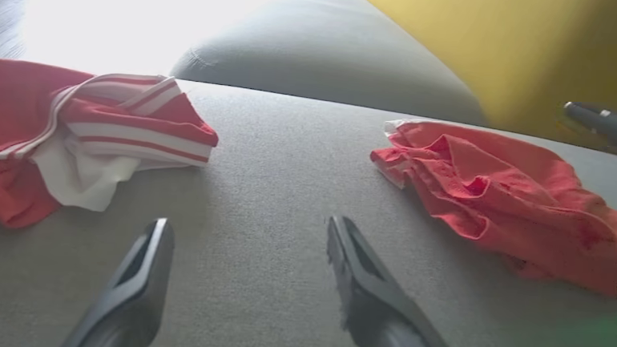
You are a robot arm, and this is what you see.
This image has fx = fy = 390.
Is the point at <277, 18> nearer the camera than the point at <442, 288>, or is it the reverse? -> The point at <442, 288> is nearer the lens.
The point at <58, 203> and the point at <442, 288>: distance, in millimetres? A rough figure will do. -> Just about 245 mm.
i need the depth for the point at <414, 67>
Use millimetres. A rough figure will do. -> That's 763 mm.
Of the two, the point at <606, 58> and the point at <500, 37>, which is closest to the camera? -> It's the point at <606, 58>.
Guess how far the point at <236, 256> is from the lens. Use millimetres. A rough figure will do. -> Around 230 mm.
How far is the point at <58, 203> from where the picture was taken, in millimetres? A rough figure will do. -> Close to 220 mm.
